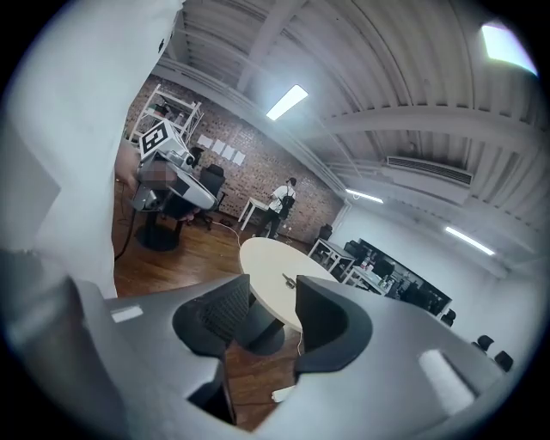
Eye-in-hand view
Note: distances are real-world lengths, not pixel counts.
Between point (322, 163) and point (194, 256), the distance is 2.96 meters.
The distance from the camera to point (194, 256) comes out to 1.19 meters.
Relative to the camera, point (362, 284) sits at a depth of 2.48 meters.
The range from the camera to point (322, 163) is 2.71 meters.
Of point (331, 107) and point (264, 149), the one in front from the camera's view is point (331, 107).
